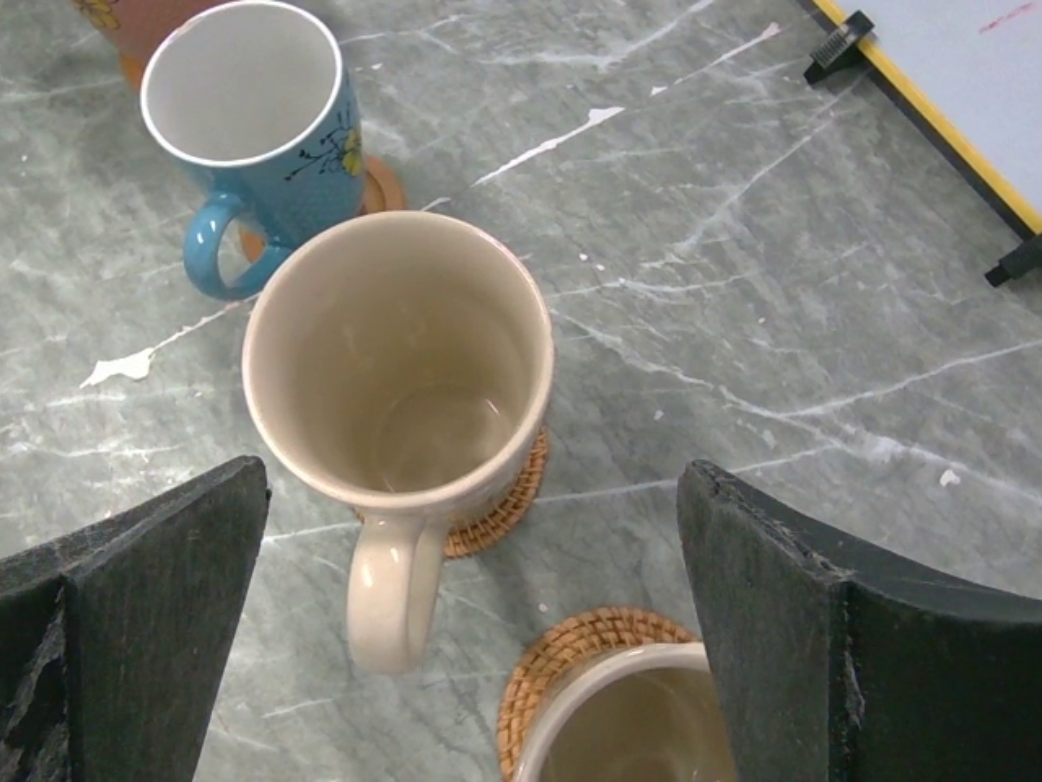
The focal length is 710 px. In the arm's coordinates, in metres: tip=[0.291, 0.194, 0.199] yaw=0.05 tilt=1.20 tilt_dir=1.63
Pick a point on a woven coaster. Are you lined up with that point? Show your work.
Woven coaster: at (598, 631)
Where the gripper would land if lowered straight down: (497, 562)
Gap right in the image ≈ 0.046 m
Gap up in the image ≈ -0.030 m
Image right, in the arm's axes = (cos(yaw), sin(yaw)) = (cos(0.05), sin(0.05)) = (0.999, 0.050)
Image up, in the arm's axes = (-sin(yaw), cos(yaw)) = (-0.050, 0.999)
Move = gap right · image right + gap up · image up = 0.046 · (0.999, 0.050) + (-0.030) · (-0.050, 0.999) = (0.047, -0.028) m
Goal = tip + move = (0.291, 0.194) + (0.047, -0.028) = (0.338, 0.166) m
Distance to move = √(0.047² + (-0.028)²) = 0.055 m
Lined up (within 0.02 m)? 0.055 ≥ 0.02, so no
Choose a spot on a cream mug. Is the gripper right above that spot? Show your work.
Cream mug: at (396, 357)
Where the gripper would land if lowered straight down: (497, 562)
Gap right in the image ≈ -0.039 m
Gap up in the image ≈ 0.075 m
Image right, in the arm's axes = (cos(yaw), sin(yaw)) = (cos(0.05), sin(0.05)) = (0.999, 0.050)
Image up, in the arm's axes = (-sin(yaw), cos(yaw)) = (-0.050, 0.999)
Move = gap right · image right + gap up · image up = -0.039 · (0.999, 0.050) + 0.075 · (-0.050, 0.999) = (-0.043, 0.073) m
Goal = tip + move = (0.291, 0.194) + (-0.043, 0.073) = (0.248, 0.267) m
Distance to move = √((-0.043)² + 0.073²) = 0.085 m
Lined up (within 0.02 m)? 0.085 ≥ 0.02, so no
